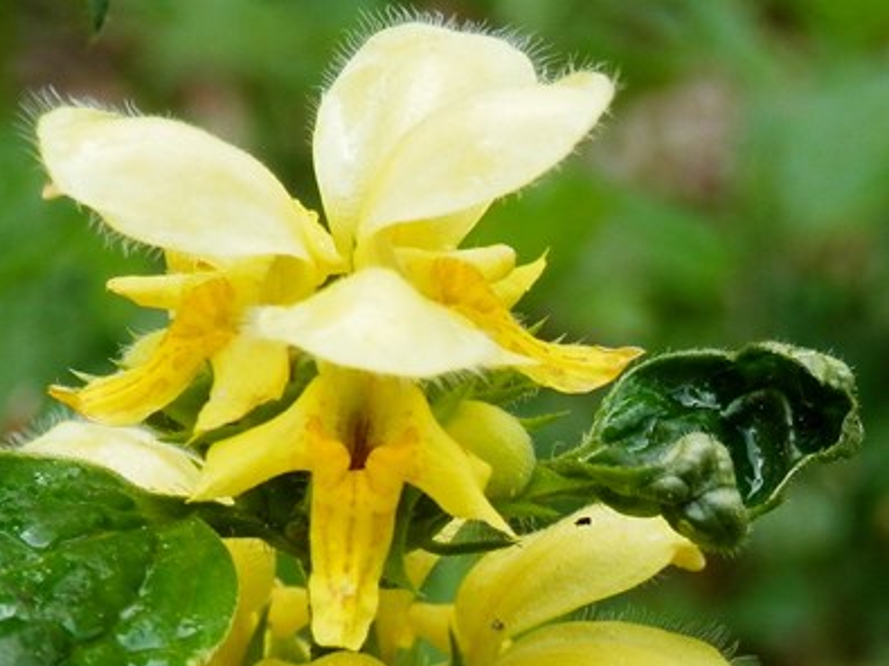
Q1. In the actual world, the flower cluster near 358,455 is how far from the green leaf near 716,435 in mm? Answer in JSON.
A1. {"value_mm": 16}

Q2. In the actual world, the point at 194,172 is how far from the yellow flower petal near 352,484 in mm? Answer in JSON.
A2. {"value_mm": 16}

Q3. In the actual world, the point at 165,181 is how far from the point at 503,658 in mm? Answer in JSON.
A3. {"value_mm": 30}

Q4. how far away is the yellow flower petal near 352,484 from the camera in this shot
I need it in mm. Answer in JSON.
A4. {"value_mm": 147}

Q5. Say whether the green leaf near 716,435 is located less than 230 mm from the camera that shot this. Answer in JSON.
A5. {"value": true}

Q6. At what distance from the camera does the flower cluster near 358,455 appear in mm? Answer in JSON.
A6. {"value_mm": 148}

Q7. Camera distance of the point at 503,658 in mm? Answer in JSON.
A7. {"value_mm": 161}

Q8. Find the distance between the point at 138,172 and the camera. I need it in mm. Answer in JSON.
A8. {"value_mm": 148}

